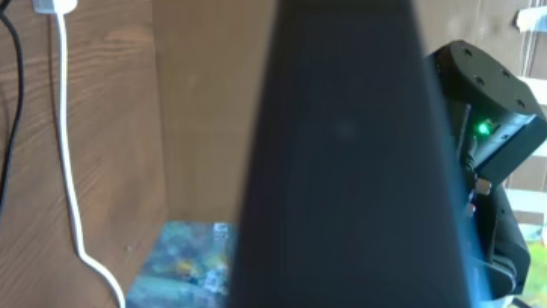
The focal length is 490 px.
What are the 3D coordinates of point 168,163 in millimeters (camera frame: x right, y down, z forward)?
(-222, 21, 1054)

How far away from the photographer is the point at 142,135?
896mm

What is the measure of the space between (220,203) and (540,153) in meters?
0.704

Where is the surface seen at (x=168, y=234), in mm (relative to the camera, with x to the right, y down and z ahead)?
(-240, 185, 1137)

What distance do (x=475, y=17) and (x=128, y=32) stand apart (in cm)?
65.0

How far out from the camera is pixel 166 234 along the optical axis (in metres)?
1.137

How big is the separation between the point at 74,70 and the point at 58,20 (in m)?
0.082

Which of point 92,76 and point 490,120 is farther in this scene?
point 92,76

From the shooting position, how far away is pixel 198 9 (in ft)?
3.103

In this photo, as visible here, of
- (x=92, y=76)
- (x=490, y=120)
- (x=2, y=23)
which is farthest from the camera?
(x=92, y=76)

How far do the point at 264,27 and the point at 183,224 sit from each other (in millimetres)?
478

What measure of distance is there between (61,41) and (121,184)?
29.4 cm

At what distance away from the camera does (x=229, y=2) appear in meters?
0.938

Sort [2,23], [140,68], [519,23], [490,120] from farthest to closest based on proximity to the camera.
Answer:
[519,23], [140,68], [2,23], [490,120]

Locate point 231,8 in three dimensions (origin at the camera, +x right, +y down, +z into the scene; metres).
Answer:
(-0.079, -0.278, 0.942)

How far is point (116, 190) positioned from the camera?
2.540 ft

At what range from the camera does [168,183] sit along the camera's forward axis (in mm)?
1067

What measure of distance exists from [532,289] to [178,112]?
93.1 centimetres

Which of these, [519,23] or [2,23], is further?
[519,23]

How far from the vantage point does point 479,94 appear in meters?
0.234

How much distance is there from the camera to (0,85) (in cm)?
47.1

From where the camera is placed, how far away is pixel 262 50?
966 mm
